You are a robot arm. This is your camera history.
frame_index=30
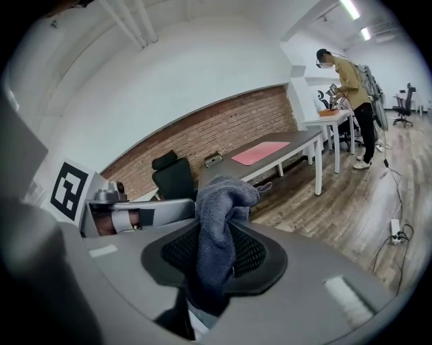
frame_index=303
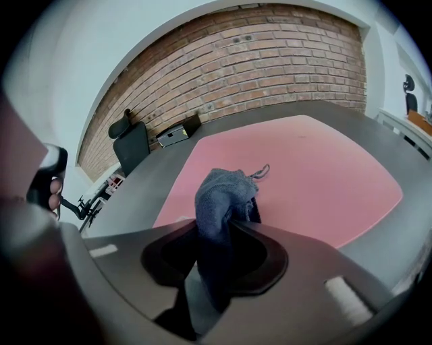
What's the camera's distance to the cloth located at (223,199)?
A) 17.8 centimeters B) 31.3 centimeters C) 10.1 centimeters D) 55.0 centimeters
C)
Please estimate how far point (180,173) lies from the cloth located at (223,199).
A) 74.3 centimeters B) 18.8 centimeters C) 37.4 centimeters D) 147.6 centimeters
B)
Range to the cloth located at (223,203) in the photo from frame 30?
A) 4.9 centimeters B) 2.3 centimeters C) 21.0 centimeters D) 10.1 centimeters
D)
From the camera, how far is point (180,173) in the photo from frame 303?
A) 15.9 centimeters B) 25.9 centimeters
B)
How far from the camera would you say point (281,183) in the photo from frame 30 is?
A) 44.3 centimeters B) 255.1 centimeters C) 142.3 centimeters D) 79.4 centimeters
C)
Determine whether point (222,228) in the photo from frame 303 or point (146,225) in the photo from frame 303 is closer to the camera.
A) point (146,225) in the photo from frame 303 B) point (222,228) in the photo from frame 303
B)
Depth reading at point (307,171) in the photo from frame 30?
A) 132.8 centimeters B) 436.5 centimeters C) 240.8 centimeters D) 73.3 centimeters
A)
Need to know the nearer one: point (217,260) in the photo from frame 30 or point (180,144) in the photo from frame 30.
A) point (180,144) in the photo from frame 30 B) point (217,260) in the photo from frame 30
B)
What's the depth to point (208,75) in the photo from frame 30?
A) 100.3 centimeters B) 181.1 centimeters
A)
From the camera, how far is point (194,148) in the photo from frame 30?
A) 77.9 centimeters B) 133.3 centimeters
B)
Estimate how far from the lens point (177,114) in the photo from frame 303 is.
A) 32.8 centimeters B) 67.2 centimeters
B)
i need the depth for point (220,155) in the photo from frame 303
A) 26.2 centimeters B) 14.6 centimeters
A)
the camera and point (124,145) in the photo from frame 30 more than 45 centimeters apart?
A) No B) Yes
B)
